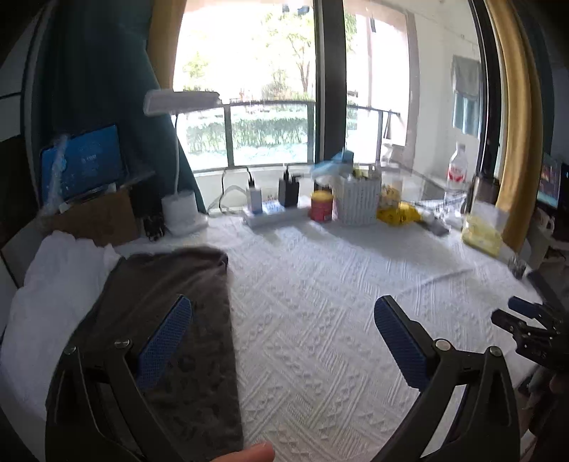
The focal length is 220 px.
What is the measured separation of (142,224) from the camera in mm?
481

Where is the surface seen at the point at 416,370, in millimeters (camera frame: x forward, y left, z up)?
(59, -50, -51)

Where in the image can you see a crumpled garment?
(53, 284)

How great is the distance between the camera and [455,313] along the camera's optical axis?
0.238 m

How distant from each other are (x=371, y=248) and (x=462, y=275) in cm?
19.9

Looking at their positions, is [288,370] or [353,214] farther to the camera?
[353,214]

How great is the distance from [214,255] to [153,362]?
0.299m

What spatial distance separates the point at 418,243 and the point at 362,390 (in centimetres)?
35.0

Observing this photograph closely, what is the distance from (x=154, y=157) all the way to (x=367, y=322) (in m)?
0.519

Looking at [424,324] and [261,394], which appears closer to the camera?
[261,394]

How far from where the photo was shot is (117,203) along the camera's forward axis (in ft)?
1.203

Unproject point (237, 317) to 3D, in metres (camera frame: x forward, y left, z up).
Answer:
(0.254, 0.056, -0.101)

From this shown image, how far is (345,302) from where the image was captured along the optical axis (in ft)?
0.908

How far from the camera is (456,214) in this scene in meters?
0.483

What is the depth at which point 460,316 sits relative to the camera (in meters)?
0.232

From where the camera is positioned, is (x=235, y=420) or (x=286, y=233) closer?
(x=235, y=420)

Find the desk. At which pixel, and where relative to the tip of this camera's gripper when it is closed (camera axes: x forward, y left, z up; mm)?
[320,302], offset (148, -50, -55)

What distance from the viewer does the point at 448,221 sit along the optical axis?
0.467m

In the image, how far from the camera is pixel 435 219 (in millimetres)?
487
